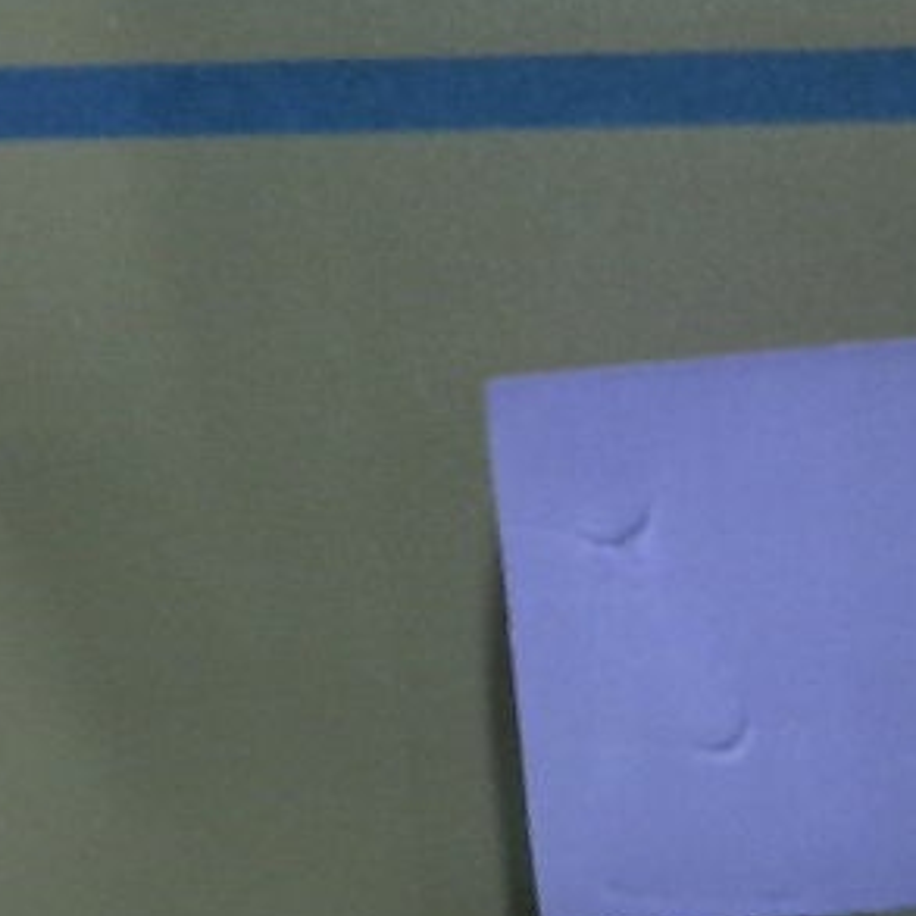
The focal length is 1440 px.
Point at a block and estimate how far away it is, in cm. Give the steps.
Position in the image: (795, 567)
Edge pixels: (776, 351), (829, 914)
Span in pixels = sqrt((829 - 776)^2 + (914 - 351)^2) = 565 px
True span ≈ 6.0 cm
Depth = focal length * true span / span in pixels = 1440 * 6.0 / 565 = 15.3 cm
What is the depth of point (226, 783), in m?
0.216
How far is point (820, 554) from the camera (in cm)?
15.1
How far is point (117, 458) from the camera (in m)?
0.210
